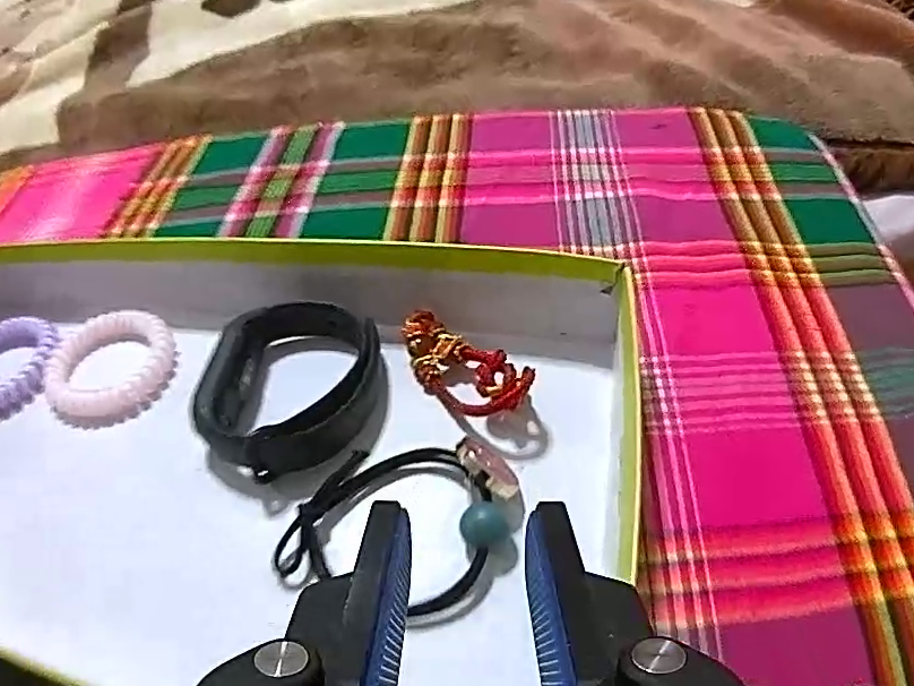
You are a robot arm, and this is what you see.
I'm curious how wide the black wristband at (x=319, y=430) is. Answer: The width across the black wristband at (x=319, y=430) works out to 2.4 inches.
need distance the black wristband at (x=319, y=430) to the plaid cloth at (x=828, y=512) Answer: Measured in 3D, the distance from the black wristband at (x=319, y=430) to the plaid cloth at (x=828, y=512) is 5.8 inches.
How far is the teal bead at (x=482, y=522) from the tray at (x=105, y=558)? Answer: The teal bead at (x=482, y=522) and the tray at (x=105, y=558) sit about 4.4 inches from each other.
